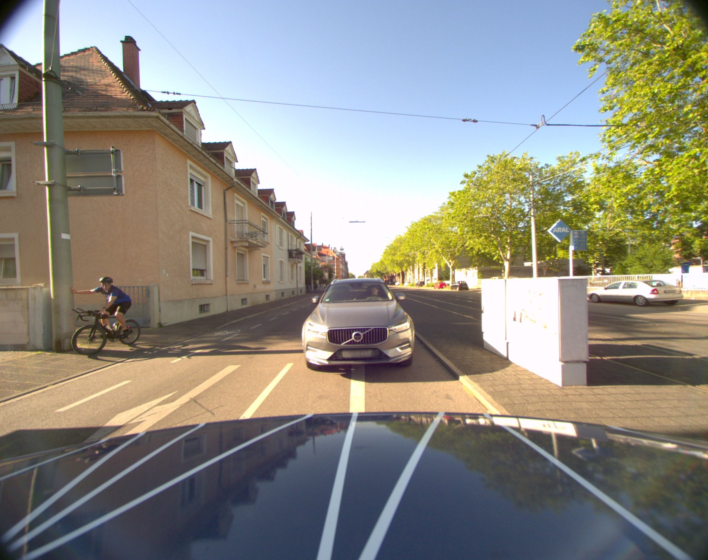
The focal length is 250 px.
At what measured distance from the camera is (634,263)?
73.8 ft

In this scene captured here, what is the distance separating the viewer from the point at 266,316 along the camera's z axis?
1362cm

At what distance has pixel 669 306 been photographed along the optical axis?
1358 cm

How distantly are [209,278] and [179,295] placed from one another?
236cm

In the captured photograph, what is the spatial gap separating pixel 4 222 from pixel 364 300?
13.4 metres

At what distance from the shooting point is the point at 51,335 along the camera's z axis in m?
5.79

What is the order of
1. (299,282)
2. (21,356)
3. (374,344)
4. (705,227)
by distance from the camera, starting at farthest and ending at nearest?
1. (705,227)
2. (299,282)
3. (21,356)
4. (374,344)

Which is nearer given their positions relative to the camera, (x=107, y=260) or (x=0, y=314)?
(x=0, y=314)

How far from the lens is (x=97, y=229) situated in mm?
9311

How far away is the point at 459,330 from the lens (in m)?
7.69

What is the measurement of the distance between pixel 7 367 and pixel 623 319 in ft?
55.3

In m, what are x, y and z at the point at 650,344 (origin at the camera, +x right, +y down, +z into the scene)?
(6.54, 1.43, 5.55)

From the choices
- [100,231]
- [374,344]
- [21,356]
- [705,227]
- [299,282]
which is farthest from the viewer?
[705,227]

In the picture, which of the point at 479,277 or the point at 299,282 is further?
the point at 479,277

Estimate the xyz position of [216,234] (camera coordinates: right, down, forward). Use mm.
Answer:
(-7097, -2356, 13274)

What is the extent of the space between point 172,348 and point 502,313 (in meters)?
8.33

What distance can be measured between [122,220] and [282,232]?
1616 centimetres

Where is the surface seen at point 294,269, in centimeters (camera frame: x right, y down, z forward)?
(-686, -114, 2920)

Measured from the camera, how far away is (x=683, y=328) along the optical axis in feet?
23.4

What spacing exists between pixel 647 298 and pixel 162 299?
23.0 metres

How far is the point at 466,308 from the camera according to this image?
44.0ft

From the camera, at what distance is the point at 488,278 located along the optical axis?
4343cm

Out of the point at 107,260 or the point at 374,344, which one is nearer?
the point at 374,344
